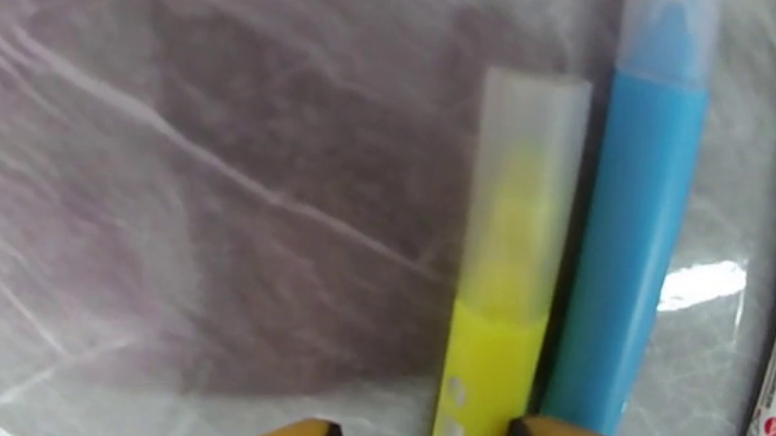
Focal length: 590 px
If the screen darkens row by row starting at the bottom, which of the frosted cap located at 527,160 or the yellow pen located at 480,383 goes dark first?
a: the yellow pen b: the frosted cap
a
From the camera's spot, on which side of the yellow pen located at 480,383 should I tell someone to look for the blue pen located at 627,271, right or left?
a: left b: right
b
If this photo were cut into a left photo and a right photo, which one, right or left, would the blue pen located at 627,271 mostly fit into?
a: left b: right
b
